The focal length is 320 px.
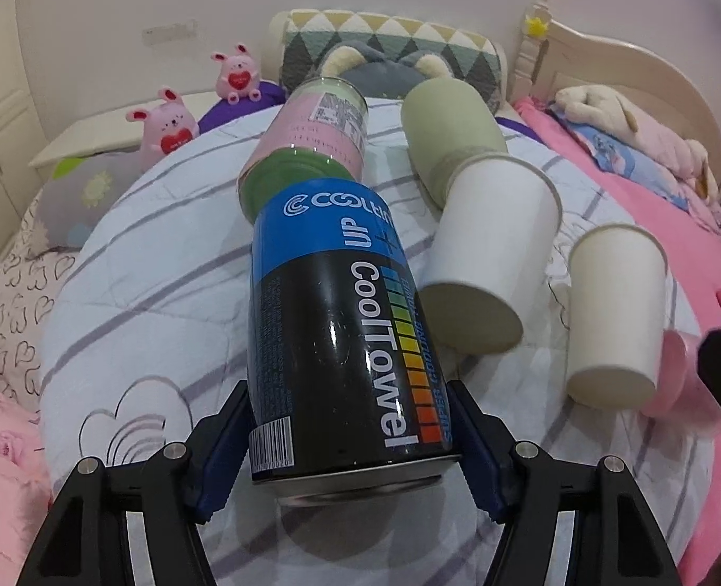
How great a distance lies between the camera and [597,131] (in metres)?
0.741

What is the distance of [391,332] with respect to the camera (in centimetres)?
8.6

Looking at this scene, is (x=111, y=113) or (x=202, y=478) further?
(x=111, y=113)

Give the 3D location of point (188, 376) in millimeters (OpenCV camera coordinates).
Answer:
(-76, 37, 126)

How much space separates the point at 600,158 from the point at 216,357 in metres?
1.050

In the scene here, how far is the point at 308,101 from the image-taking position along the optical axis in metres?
0.175

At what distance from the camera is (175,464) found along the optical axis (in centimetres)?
6.2

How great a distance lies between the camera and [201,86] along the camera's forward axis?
0.969m

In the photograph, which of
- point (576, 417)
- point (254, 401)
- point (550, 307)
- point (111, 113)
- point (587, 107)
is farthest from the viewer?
point (111, 113)

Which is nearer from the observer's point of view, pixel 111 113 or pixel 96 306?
pixel 96 306

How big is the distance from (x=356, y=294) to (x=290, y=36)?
987mm

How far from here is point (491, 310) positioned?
11.9 cm

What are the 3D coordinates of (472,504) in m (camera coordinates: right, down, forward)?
(0.047, 0.086, 0.107)

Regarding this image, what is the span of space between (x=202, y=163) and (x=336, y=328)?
22.3 cm

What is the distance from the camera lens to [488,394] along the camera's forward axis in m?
0.139

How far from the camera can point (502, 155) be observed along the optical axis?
0.152 meters

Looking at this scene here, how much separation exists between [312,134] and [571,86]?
1.283 metres

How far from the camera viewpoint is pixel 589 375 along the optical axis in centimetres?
12.0

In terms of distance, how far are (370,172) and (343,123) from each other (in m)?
0.072

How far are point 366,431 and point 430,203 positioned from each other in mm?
187

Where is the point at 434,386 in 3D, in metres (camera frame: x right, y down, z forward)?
(0.020, 0.025, 0.084)

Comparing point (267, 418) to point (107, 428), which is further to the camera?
point (107, 428)

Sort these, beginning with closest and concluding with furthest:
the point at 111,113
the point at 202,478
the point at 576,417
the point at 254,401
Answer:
the point at 202,478 < the point at 254,401 < the point at 576,417 < the point at 111,113
